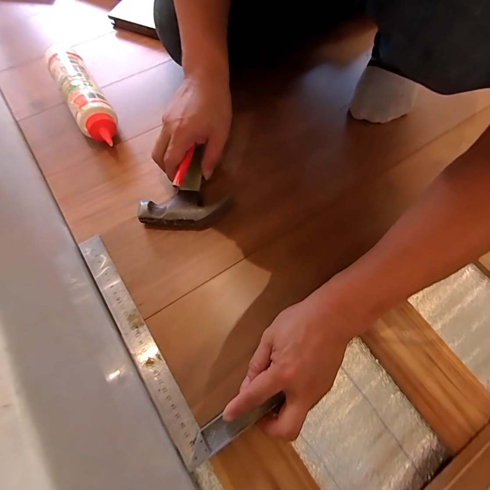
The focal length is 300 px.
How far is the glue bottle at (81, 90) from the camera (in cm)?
47.1
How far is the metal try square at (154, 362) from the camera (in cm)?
35.6
